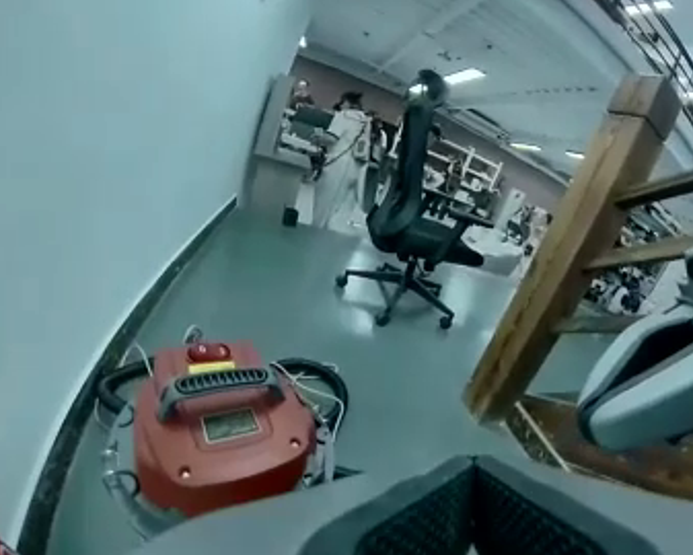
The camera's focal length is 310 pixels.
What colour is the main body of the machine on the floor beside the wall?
The machine's body is red.
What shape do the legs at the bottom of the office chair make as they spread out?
A star shape
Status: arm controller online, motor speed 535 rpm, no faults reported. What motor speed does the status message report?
The reported motor speed is 535 rpm.
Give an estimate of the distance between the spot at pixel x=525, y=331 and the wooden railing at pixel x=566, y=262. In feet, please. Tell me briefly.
Straight-line distance, the spot at pixel x=525, y=331 to the wooden railing at pixel x=566, y=262: 0.9 feet.
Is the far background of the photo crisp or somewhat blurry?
Somewhat blurry
